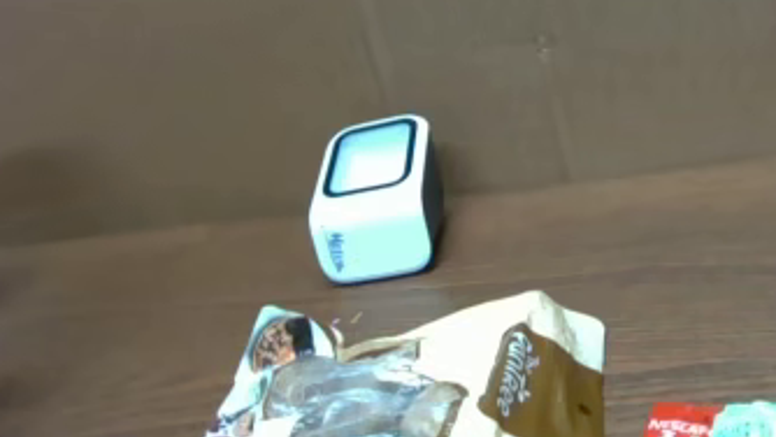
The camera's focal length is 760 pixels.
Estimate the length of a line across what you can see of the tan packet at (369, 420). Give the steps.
Actual size ~ 20.7 cm
Opposite edges: (214, 424), (602, 414)
Apparent size = sqrt((602 - 214)**2 + (424 - 414)**2) = 388 px
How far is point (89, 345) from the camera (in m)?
0.600
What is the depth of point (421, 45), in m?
0.641
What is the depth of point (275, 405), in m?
0.402
